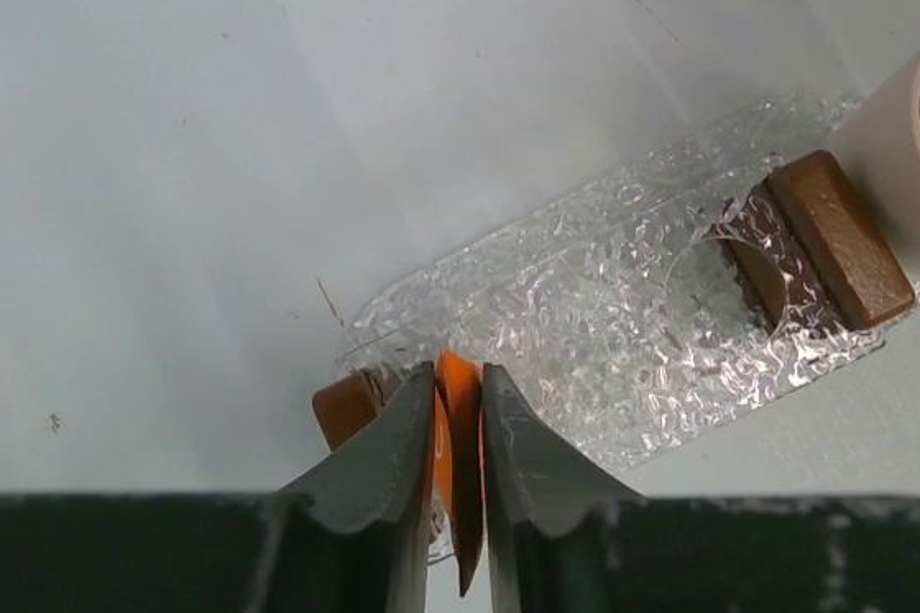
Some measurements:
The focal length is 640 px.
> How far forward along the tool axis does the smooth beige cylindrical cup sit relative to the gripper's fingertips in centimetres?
6.4 centimeters
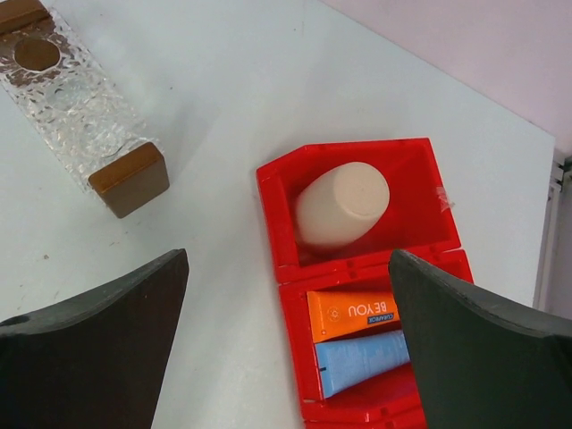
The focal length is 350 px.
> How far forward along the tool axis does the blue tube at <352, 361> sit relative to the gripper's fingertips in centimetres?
1.6 centimeters
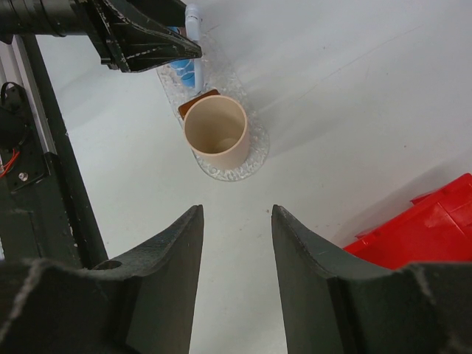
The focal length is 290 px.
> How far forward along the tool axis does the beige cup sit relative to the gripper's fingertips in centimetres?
22.9 centimeters
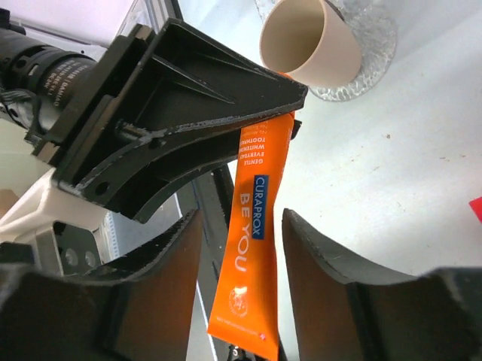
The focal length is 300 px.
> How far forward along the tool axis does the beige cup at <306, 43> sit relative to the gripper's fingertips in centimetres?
25.9 centimeters
